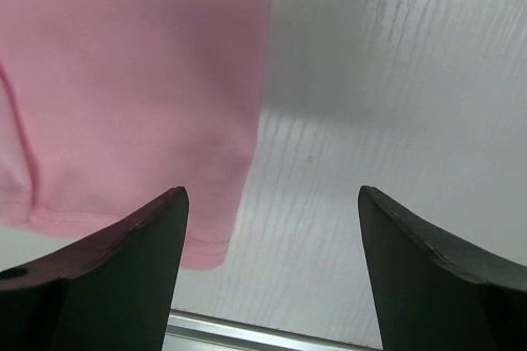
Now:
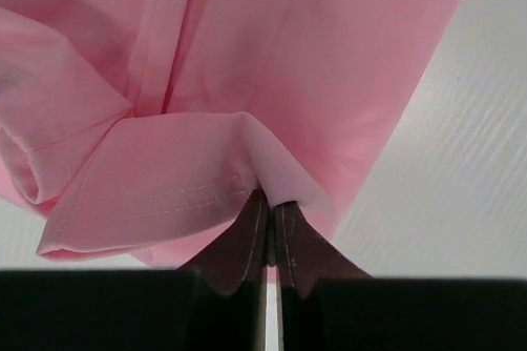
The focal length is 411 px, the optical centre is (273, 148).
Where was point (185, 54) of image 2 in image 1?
out of view
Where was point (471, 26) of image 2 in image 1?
out of view
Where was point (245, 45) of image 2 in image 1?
out of view
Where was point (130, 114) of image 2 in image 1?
out of view
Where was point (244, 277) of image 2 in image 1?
on the gripper
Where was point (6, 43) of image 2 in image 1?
out of view
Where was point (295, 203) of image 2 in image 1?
on the gripper
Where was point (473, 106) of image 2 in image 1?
out of view
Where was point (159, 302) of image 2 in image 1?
on the gripper
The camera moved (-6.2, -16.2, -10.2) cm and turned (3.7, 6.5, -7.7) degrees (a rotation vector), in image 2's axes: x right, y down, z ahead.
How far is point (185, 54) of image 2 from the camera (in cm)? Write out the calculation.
In image 1: out of view, so can't triangulate
Estimated depth: about 21.7 cm
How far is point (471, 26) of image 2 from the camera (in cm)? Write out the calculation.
In image 1: out of view, so can't triangulate
Estimated depth: about 20.9 cm
